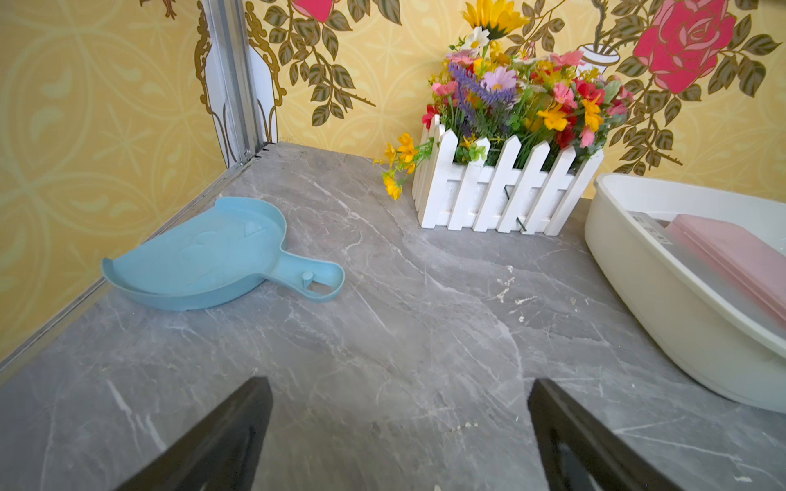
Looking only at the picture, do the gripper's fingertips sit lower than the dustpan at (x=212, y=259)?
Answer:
yep
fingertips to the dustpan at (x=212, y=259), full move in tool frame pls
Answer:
left: 17.7 cm / down: 4.9 cm / forward: 16.6 cm
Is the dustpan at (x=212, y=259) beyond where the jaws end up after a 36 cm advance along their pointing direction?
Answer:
nope
